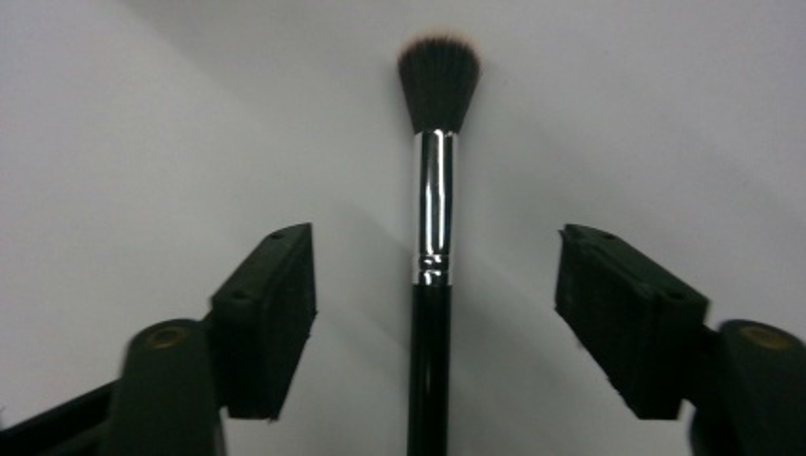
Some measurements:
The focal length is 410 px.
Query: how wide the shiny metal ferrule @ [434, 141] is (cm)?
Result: It measures about 1.1 cm.
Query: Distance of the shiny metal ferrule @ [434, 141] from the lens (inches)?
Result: Estimated at 4.8 in.
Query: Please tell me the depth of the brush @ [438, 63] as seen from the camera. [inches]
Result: That's 4.8 in.
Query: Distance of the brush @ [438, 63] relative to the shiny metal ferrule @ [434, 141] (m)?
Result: Close to 0.023 m.
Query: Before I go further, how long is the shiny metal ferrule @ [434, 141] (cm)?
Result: 4.5 cm.
